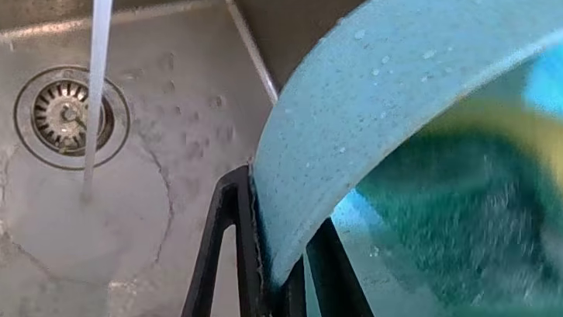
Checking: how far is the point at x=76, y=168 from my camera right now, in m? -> 0.494 meters, roughly.
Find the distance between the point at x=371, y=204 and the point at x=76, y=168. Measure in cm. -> Close to 40.1 centimeters.
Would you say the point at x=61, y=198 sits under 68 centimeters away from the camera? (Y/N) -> Y
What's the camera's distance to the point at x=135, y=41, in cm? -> The point at x=135, y=41 sits about 57.6 centimeters away.
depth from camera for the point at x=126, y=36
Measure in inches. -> The depth is 22.6 inches.
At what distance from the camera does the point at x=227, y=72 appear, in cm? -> About 60.7 centimeters from the camera.
